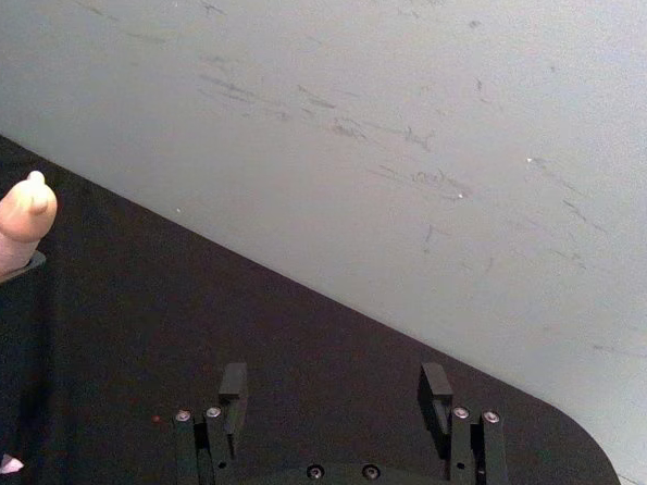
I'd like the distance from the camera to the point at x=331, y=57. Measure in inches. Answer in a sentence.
The point at x=331, y=57 has a depth from the camera of 14.8 inches.
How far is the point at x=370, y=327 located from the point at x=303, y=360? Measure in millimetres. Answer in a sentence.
Measured in 3D, the distance from the point at x=370, y=327 to the point at x=303, y=360 is 88 millimetres.
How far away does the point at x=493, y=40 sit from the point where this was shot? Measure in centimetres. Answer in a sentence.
The point at x=493, y=40 lies at roughly 33.8 centimetres from the camera.
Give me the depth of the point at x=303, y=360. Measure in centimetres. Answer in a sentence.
The z-distance from the camera to the point at x=303, y=360 is 36.7 centimetres.
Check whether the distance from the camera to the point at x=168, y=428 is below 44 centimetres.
yes
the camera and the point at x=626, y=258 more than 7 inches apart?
yes
